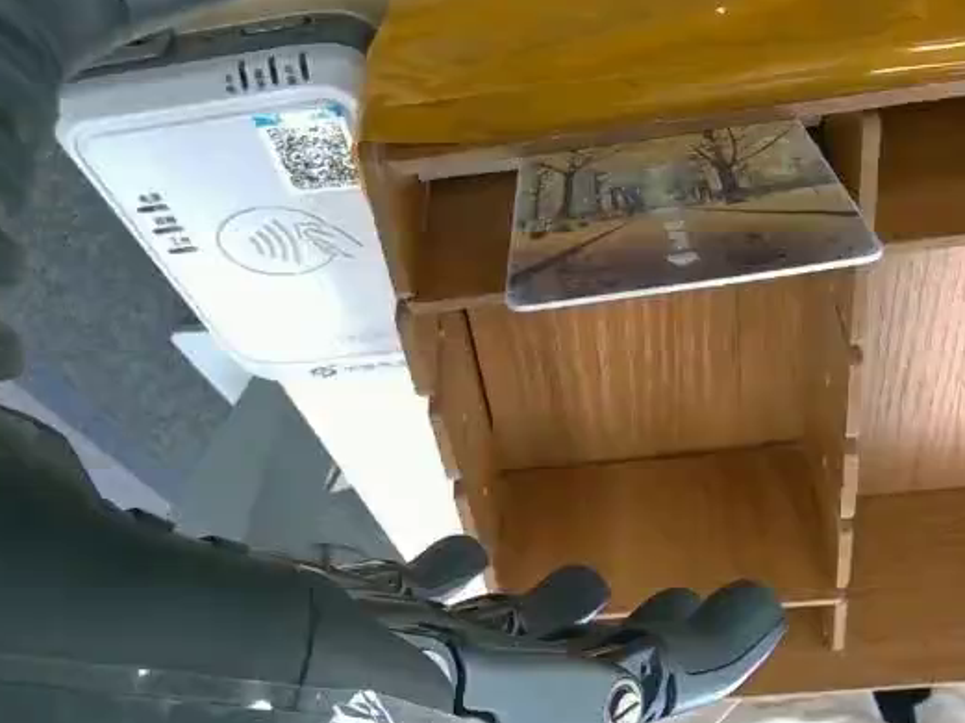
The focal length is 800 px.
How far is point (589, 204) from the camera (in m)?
0.136
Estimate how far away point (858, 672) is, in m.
0.236
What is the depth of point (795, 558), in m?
0.230
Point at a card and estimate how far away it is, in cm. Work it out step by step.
Location: (684, 210)
Opposite edges: (511, 235), (845, 187)
Size in pixels = sqrt((845 - 511)^2 + (235 - 187)^2) = 337 px
True size: about 5.3 cm
Distance from the camera = focal length * true size / size in pixels = 800 * 5.3 / 337 = 12.6 cm
